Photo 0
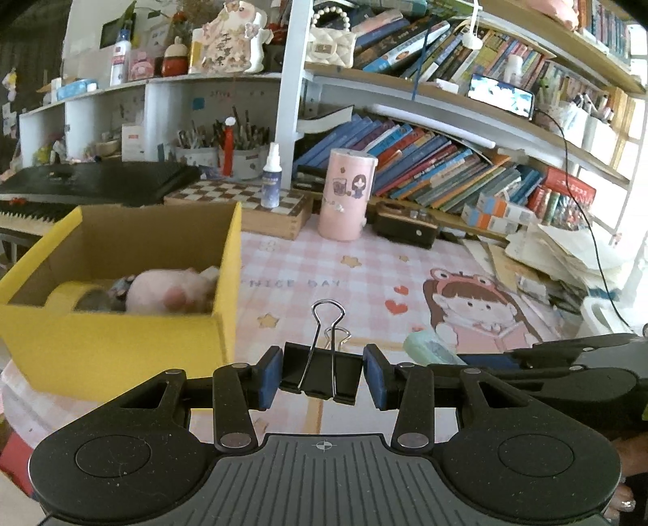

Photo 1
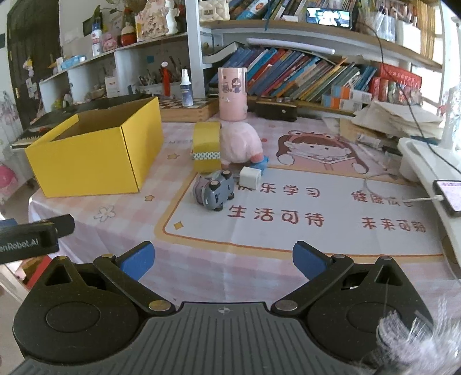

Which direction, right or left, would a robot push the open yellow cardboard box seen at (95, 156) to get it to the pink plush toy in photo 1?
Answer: right
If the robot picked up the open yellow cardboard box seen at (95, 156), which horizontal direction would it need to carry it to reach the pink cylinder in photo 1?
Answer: right
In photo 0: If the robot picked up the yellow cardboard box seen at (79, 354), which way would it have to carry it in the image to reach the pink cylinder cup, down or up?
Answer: up
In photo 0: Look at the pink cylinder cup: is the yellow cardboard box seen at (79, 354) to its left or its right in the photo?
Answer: left
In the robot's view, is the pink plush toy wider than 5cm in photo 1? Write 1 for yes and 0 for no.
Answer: 1
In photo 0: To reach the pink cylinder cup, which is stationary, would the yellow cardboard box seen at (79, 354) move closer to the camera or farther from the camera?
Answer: farther
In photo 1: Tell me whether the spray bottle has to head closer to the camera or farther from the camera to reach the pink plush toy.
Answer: closer
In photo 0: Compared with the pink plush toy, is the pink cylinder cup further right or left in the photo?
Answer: right
